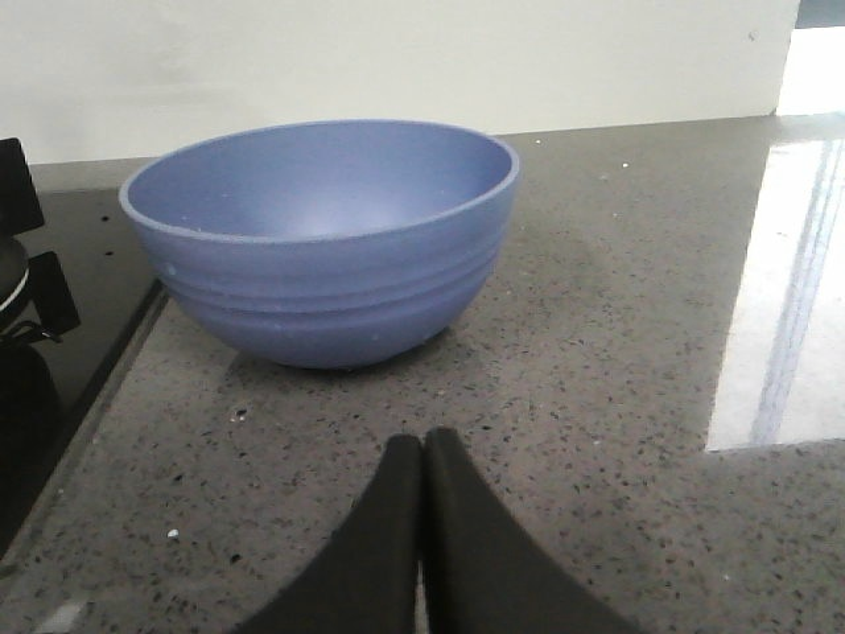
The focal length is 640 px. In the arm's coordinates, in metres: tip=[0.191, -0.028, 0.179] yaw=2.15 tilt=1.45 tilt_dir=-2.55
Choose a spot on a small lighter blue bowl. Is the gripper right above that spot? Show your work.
Small lighter blue bowl: pixel (320, 237)
Spot straight below the gripper: below the image
Error right in the image ≈ -0.030 m
Error up in the image ≈ 0.090 m
Image right, in the arm's axes = (cos(yaw), sin(yaw)) = (cos(2.15), sin(2.15)) = (-0.547, 0.837)
Image up, in the arm's axes = (-sin(yaw), cos(yaw)) = (-0.837, -0.547)
Move = error right × image right + error up × image up = -0.030 × (-0.547, 0.837) + 0.090 × (-0.837, -0.547) = (-0.059, -0.074) m
New position = tip + move = (0.191, -0.028) + (-0.059, -0.074) = (0.132, -0.102) m
Length of the move = √((-0.059)² + (-0.074)²) = 0.095 m
Lined up (within 0.02 m)? 0.095 ≥ 0.02, so no
